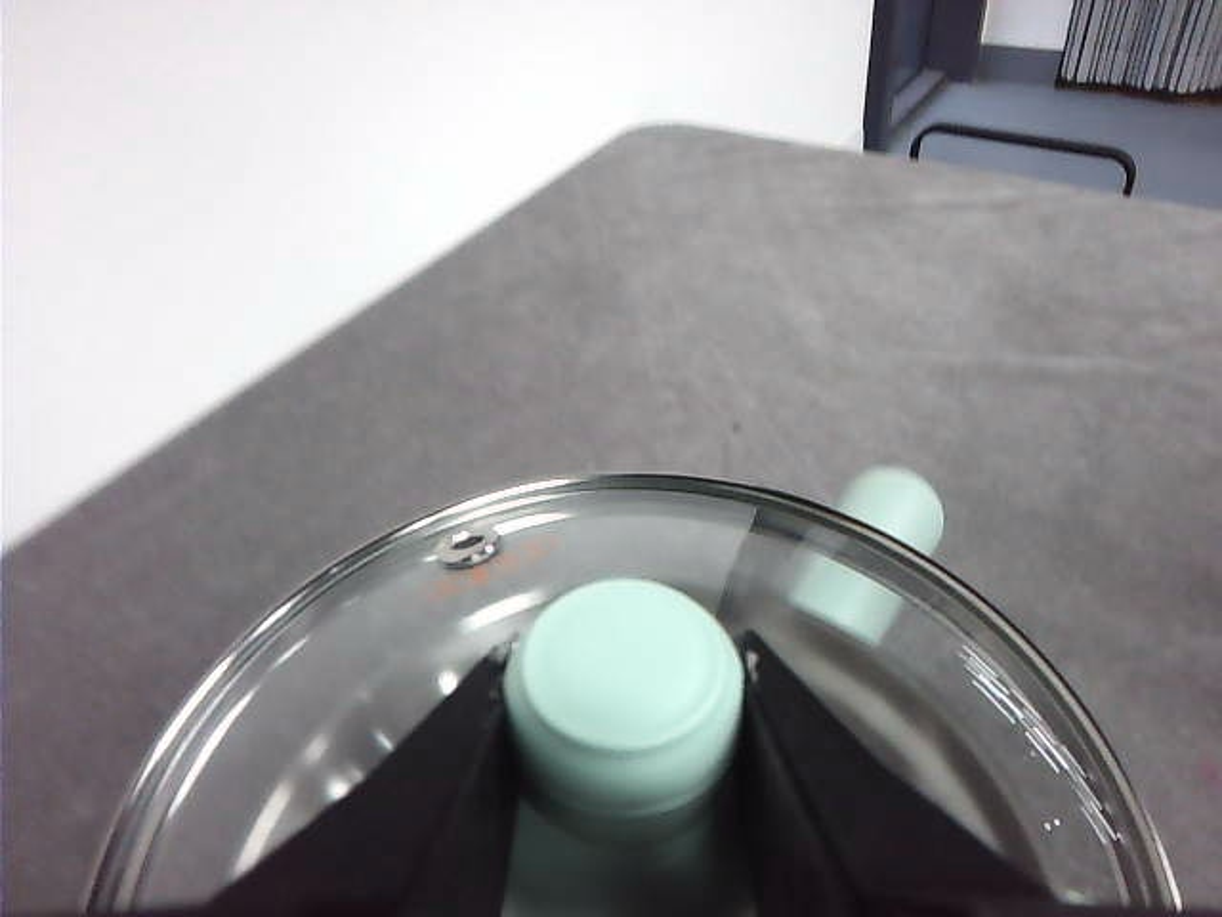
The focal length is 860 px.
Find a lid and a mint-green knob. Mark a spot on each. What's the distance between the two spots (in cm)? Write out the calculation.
Lid: at (936, 682), depth: about 16.3 cm
Mint-green knob: at (625, 673), depth: about 10.7 cm
Gap across the image: about 6.0 cm
Depth gap = 16.3 - 10.7 = 5.6 cm
Straight-line distance = sqrt(gap across the image^2 + depth gap^2) = sqrt(6.0^2 + 5.6^2) = 8.2 cm
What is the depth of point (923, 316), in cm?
55.1
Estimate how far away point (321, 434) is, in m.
0.504
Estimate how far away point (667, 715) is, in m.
0.103
